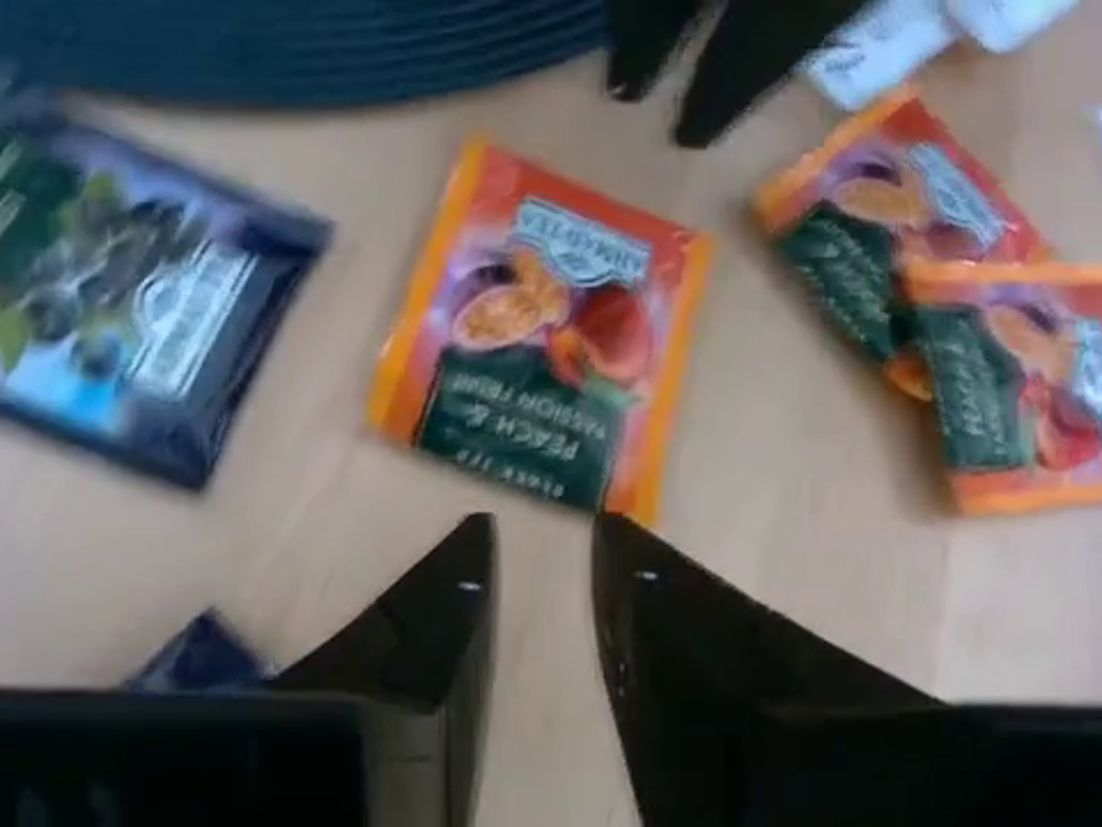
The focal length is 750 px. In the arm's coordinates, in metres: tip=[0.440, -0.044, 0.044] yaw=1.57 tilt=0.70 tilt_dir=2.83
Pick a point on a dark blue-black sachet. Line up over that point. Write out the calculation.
Dark blue-black sachet: at (67, 272)
Going straight down, the gripper lands at: (459, 581)
Gap right in the picture ≈ -0.080 m
Gap up in the picture ≈ 0.057 m
Picture right, in the arm's axes = (cos(yaw), sin(yaw)) = (cos(1.57), sin(1.57)) = (0.001, 1.000)
Picture up, in the arm's axes = (-sin(yaw), cos(yaw)) = (-1.000, 0.001)
Move = gap right × picture right + gap up × picture up = -0.080 × (0.001, 1.000) + 0.057 × (-1.000, 0.001) = (-0.057, -0.080) m
Goal = tip + move = (0.440, -0.044) + (-0.057, -0.080) = (0.383, -0.124) m
Distance to move = √((-0.057)² + (-0.080)²) = 0.098 m
Lined up before the move (within 0.02 m)? 0.098 ≥ 0.02, so no
